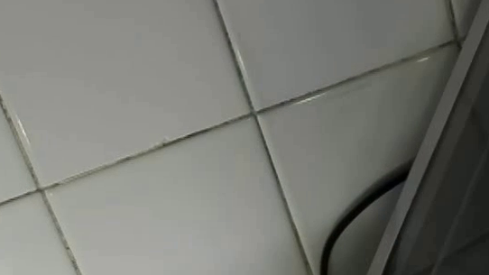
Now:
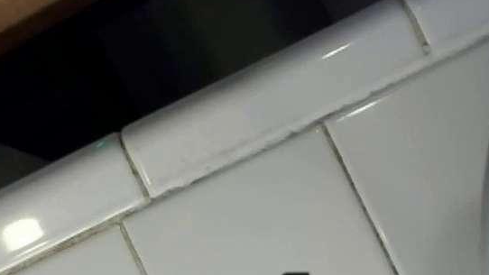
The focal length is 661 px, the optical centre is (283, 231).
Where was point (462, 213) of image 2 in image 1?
[311, 24]
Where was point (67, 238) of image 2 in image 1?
out of view
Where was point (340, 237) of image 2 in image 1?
[188, 32]
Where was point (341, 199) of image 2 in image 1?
out of view
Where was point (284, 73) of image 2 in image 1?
out of view
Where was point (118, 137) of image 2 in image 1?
out of view
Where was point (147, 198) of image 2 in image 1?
out of view
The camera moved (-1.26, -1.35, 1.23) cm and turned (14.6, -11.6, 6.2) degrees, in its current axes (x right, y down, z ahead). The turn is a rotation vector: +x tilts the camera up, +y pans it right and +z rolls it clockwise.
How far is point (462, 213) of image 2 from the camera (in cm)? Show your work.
In image 1: (311, 24)
Lens distortion: small
Without the rotation = (311, 24) rotated by (-14.6, 11.6, -6.2) degrees = (431, 187)
Parallax in x = 431 - 462 = -31 px
Pixels from centre = 431 - 283 = 148 px
Depth = (focal length * move right - pixels from centre * move ahead) / parallax = (661 * (-1.26) - 148 * 1.23) / (-31) = (-832.86 - 182.04) / (-31) = -1014.9 / (-31) = 32.7 cm
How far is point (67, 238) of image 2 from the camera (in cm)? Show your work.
In image 1: out of view, so can't triangulate
Depth ~ 32.9 cm
